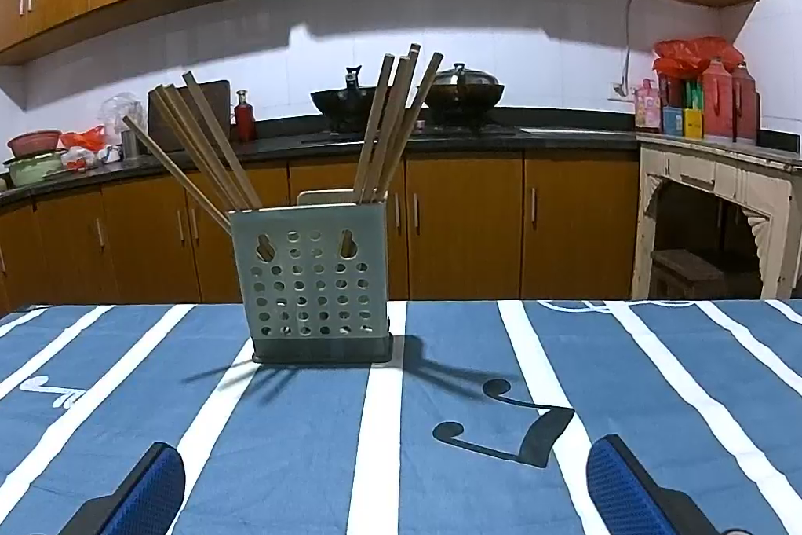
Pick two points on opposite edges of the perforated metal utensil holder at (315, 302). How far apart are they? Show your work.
Actual span ~ 12.8 cm
Edge pixels: (240, 282), (386, 275)
Span in pixels = sqrt((386 - 240)**2 + (282 - 275)**2) = 146 px
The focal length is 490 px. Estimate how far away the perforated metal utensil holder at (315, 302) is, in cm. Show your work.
Distance from the camera = focal length * actual span / span in pixels = 490 * 12.8 / 146 = 43.0 cm
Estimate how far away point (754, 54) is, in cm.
145.5
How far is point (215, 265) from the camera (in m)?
1.661
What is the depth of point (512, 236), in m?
1.561
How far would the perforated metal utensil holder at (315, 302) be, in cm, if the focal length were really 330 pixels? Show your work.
Distance from the camera = focal length * actual span / span in pixels = 330 * 12.8 / 146 = 28.9 cm
